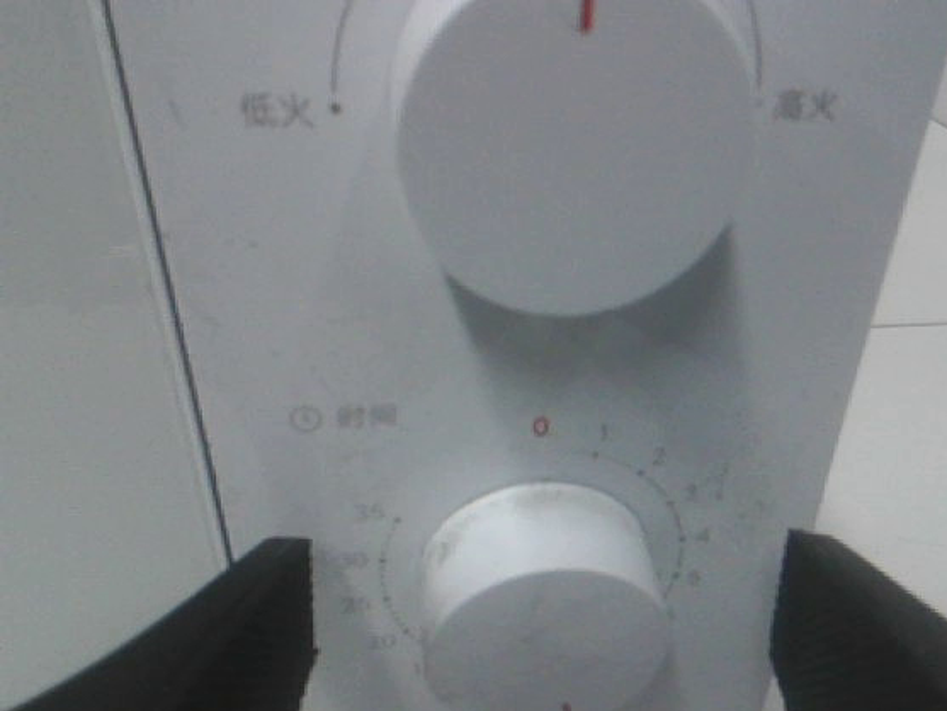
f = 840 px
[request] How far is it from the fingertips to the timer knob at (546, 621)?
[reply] About 6 millimetres
